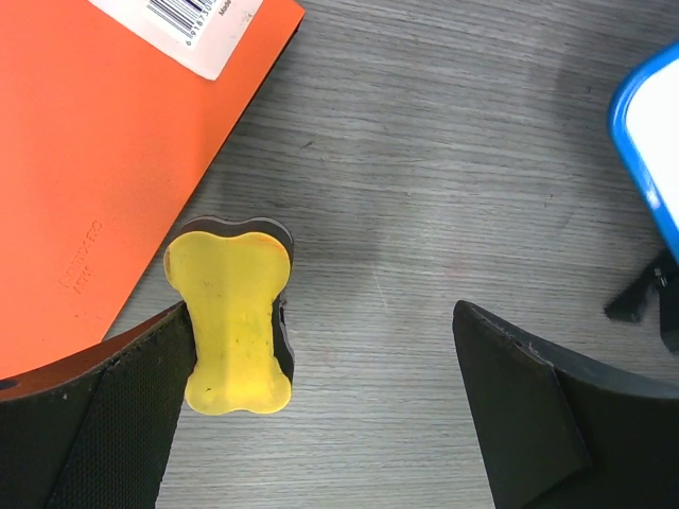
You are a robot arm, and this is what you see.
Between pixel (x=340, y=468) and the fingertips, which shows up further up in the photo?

the fingertips

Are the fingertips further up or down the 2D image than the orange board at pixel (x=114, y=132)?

down

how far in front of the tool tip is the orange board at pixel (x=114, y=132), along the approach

0.044 meters

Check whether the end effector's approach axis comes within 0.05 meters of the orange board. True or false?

false

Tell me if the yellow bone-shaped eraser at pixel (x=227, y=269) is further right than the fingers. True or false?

false

